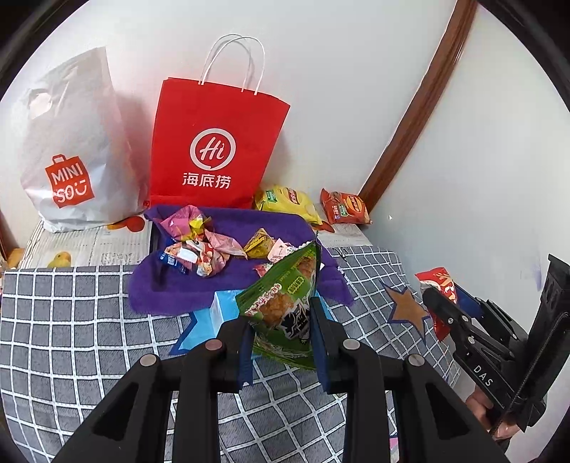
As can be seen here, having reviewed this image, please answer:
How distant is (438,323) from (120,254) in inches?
17.58

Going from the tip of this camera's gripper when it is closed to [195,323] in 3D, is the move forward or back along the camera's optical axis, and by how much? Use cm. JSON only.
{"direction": "forward", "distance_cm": 14.6}

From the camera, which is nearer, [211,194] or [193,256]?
[193,256]

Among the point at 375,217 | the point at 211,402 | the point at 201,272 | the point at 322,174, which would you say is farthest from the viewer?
the point at 375,217

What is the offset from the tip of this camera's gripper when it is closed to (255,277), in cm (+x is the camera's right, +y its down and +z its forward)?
(-4.3, 1.7, 24.4)

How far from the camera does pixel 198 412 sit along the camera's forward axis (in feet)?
0.141

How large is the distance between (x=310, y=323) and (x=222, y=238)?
10.50 inches

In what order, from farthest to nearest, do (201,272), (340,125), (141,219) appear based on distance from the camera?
(340,125) → (141,219) → (201,272)

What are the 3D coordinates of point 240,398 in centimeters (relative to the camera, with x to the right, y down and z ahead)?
(-5.1, 18.6, 22.0)

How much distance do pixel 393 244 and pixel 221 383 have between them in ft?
2.506

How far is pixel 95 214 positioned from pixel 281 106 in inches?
15.46

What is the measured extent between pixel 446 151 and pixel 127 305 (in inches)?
33.68

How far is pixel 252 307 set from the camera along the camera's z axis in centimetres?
9.1

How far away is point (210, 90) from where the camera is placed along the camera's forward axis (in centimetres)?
27.3

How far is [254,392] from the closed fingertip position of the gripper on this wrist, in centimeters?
18.5

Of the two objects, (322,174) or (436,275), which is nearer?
(436,275)

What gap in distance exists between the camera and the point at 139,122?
32.2 cm

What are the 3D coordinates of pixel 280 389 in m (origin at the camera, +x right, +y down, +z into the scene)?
(-0.001, 0.189, 0.248)

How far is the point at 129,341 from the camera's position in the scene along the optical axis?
0.704 feet

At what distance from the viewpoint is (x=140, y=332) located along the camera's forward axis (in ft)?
0.761

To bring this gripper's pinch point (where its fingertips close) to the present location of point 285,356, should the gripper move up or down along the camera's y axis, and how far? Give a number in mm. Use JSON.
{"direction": "down", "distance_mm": 29}

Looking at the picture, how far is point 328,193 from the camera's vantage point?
668 millimetres

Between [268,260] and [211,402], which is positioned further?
[268,260]

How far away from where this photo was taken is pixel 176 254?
28.8 cm

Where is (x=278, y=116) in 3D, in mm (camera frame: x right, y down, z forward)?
(-5, -237, 345)

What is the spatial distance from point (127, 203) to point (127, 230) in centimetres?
5.4

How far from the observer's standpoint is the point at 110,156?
0.246 metres
